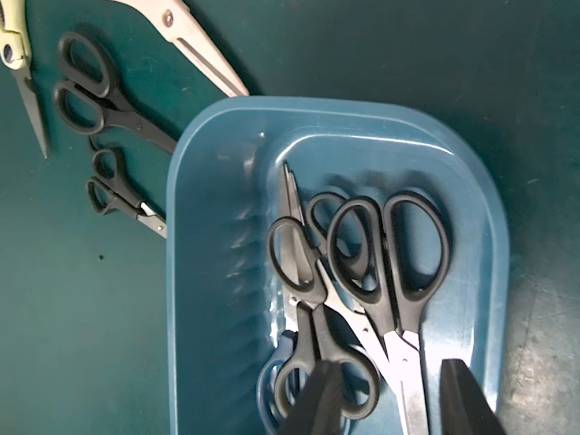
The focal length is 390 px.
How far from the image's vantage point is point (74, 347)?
426mm

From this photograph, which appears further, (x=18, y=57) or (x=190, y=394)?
(x=18, y=57)

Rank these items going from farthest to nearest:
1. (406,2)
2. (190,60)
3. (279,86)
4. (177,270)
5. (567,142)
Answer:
(190,60) > (279,86) > (177,270) > (406,2) > (567,142)

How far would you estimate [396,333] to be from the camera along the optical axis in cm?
22.0

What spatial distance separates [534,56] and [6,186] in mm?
479

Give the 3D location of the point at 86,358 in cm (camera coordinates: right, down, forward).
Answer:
(-17.7, 11.6, 41.8)

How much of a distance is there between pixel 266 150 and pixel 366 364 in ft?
0.439

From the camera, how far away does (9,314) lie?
48.1 centimetres

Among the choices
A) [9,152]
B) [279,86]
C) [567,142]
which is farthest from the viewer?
[9,152]

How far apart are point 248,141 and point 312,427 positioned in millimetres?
165

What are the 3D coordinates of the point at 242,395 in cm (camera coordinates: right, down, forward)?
(-2.6, 10.5, 27.6)

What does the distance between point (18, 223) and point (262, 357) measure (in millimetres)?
301

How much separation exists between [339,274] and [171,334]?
93mm

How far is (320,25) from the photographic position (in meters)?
0.222

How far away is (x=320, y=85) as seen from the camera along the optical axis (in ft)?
0.754

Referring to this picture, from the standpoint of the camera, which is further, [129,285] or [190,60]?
[129,285]

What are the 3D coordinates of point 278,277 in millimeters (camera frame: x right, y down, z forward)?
(-4, 33, 249)

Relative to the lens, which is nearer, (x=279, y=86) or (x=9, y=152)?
(x=279, y=86)

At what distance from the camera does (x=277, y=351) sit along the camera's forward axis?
10.95 inches

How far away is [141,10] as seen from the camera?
0.952 feet

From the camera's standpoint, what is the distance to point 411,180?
0.684 ft

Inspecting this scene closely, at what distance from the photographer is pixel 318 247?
23.8 cm

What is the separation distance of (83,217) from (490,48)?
35.3 cm
